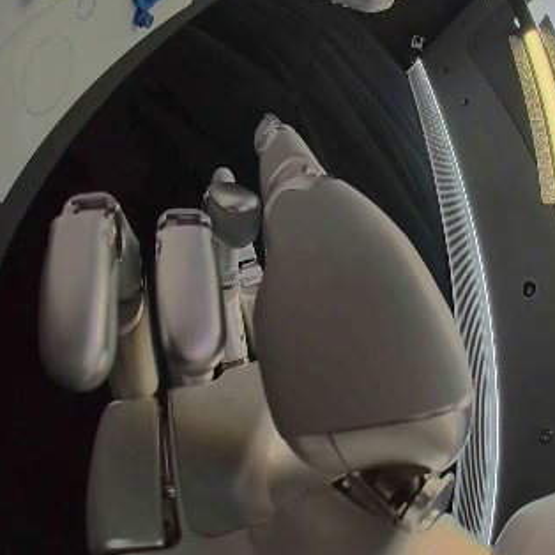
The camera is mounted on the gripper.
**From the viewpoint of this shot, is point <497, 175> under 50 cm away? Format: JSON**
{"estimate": false}

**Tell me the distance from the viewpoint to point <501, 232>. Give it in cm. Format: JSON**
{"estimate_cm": 107.1}

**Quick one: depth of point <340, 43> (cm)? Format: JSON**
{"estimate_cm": 130.2}

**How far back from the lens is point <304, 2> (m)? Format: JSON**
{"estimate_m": 1.221}

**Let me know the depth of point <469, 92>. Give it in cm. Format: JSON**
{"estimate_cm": 145.1}

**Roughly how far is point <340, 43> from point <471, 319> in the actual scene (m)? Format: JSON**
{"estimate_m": 1.693}

